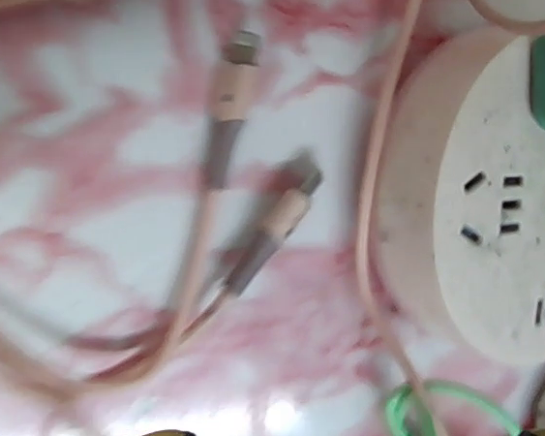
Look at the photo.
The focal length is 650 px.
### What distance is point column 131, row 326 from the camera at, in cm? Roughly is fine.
Around 16 cm.

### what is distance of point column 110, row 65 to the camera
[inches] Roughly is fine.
Its depth is about 6 in.

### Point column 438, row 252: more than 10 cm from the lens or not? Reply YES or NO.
YES

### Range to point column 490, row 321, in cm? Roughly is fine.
The camera is 17 cm from point column 490, row 321.

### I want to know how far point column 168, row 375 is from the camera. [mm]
Maybe 172 mm.

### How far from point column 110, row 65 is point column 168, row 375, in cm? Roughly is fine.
About 8 cm, straight-line.

